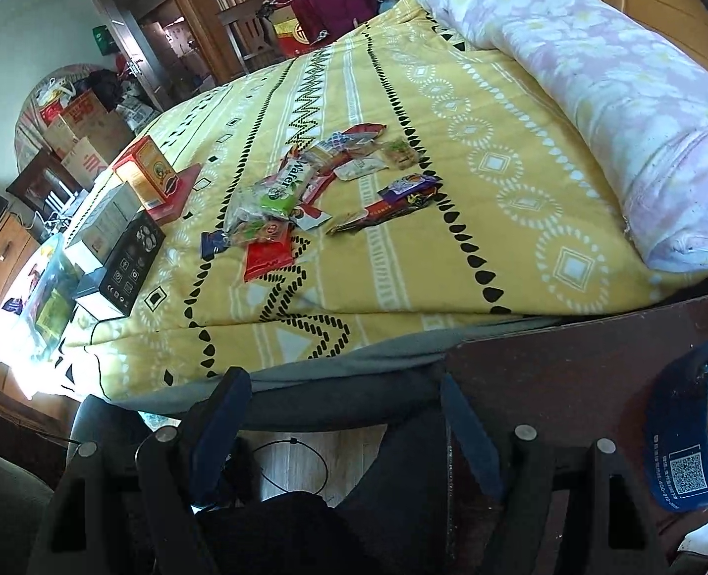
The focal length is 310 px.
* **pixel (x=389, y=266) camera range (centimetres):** 30
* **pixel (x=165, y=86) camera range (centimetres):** 188
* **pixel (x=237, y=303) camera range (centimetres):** 31
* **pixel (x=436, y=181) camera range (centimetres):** 35
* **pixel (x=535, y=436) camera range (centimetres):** 7
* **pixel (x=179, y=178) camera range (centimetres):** 55
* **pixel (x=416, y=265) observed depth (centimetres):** 29
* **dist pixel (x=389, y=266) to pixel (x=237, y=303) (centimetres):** 17
